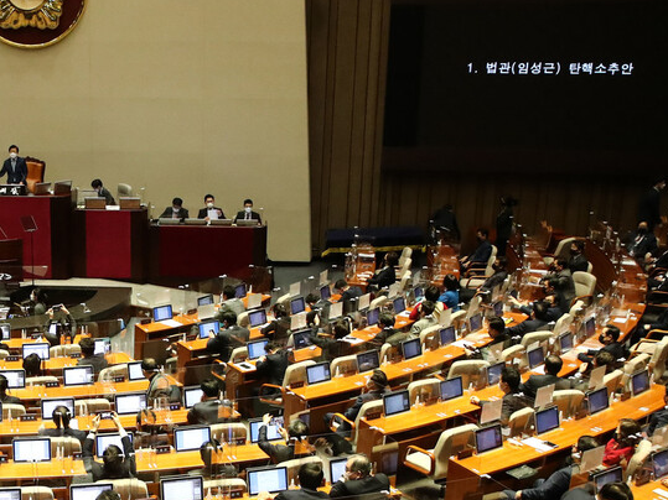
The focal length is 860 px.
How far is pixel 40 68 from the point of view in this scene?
1721 centimetres

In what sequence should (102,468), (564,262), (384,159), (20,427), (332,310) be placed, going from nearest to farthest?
(102,468) < (20,427) < (332,310) < (564,262) < (384,159)

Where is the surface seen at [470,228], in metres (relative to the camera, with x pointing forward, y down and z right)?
(18.00, -0.45, 2.84)

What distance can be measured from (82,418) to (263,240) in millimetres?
7678

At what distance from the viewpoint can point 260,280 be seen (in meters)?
14.6

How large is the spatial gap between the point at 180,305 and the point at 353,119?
5668 millimetres

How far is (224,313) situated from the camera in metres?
11.8

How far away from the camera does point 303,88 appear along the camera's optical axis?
678 inches

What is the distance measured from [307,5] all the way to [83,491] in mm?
13041

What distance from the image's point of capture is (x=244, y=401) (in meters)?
9.35

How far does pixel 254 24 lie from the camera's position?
16946mm

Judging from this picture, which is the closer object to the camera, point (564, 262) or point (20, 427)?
point (20, 427)

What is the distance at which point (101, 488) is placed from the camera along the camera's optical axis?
21.4 ft

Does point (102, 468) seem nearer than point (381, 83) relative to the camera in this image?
Yes

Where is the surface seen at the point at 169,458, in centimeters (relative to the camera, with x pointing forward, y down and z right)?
(756, 185, -147)

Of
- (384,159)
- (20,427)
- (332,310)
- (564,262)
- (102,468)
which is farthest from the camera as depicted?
(384,159)

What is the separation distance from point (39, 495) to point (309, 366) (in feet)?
12.2

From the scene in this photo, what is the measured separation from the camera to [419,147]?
17575mm

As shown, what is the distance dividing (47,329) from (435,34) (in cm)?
953

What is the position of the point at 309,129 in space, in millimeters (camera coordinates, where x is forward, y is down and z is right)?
(17998, -2542, -527)

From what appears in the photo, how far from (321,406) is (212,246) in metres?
7.01

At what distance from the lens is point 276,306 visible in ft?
41.8

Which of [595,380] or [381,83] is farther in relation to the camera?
[381,83]
